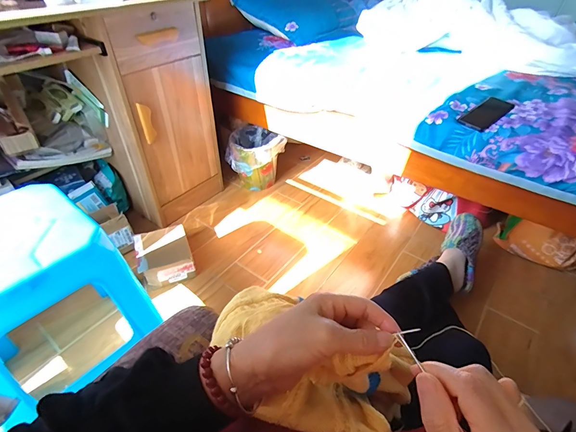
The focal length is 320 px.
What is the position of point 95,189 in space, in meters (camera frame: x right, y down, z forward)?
(-0.729, -0.099, 1.225)

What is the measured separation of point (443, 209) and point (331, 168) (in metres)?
0.566

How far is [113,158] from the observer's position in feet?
4.020

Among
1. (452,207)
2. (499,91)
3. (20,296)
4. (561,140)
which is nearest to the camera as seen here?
(20,296)

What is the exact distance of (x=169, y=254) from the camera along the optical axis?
1058 millimetres

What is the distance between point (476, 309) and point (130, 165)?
1286 mm

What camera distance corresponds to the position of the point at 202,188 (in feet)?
4.471

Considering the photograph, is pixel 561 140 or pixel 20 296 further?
pixel 561 140

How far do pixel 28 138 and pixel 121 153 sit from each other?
288 millimetres

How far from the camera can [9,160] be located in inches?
36.09

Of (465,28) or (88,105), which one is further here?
(465,28)

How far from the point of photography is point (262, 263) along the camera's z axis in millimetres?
1180

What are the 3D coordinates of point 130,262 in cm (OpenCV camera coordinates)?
(-58.9, 17.4, 121.0)

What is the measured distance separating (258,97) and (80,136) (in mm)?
646

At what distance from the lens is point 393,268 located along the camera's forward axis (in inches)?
45.36

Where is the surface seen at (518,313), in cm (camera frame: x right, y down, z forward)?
(72.2, 30.6, 101.4)

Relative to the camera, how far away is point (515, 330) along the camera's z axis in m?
0.965

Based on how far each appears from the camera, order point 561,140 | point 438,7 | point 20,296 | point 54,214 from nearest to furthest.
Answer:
point 20,296
point 54,214
point 561,140
point 438,7

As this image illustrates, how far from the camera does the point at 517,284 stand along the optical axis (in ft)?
3.604

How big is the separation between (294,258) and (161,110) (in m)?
0.683

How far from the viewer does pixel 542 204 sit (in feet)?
2.973

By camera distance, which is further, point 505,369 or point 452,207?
point 452,207

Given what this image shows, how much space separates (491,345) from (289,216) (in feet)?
2.669
